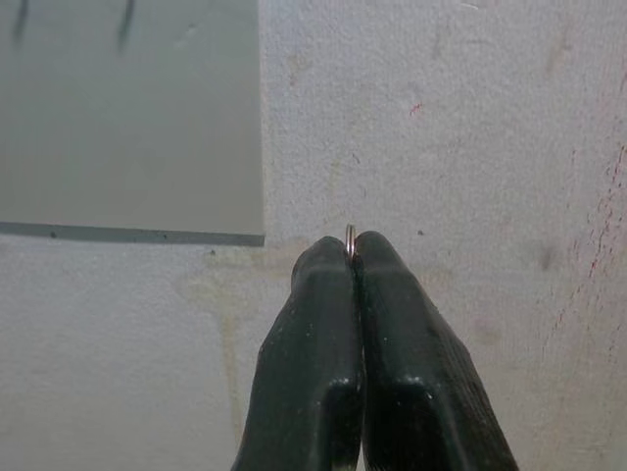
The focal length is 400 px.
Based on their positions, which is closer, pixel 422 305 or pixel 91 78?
pixel 422 305

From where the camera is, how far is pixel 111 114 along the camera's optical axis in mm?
221

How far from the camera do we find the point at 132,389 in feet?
0.988

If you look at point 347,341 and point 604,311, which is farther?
point 604,311

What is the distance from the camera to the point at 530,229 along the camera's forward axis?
0.726 ft

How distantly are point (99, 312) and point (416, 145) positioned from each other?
242 mm

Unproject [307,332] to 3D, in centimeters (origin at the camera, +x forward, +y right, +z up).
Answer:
(6.3, -0.1, -1.7)

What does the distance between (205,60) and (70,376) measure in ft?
0.860

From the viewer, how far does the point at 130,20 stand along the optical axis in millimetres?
203

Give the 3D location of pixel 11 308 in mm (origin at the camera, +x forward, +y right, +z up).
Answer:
(286, -222, -59)

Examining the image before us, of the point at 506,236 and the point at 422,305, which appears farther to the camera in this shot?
the point at 506,236

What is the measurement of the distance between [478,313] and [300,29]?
19.3 centimetres

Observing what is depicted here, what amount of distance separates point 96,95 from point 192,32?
0.218 feet

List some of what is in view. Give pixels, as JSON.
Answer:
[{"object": "key ring", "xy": [350, 238]}]

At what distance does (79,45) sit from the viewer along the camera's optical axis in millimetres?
210

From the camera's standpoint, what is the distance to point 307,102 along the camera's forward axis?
0.692 ft

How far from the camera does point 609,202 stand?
0.693 ft

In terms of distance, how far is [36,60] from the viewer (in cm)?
21.5
